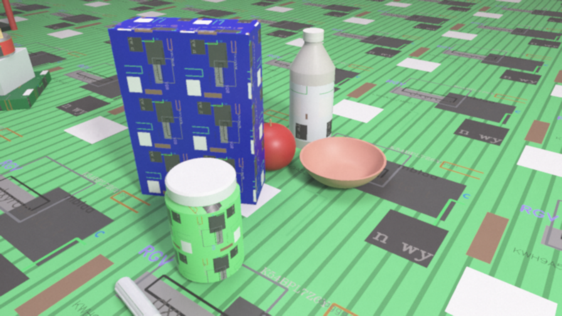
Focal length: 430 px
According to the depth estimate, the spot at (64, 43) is 122 centimeters from the camera.
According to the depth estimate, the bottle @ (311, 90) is 63 centimeters from the camera.
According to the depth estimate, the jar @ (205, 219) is 39 centimeters from the camera.
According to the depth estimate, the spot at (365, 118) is 78 centimeters from the camera.
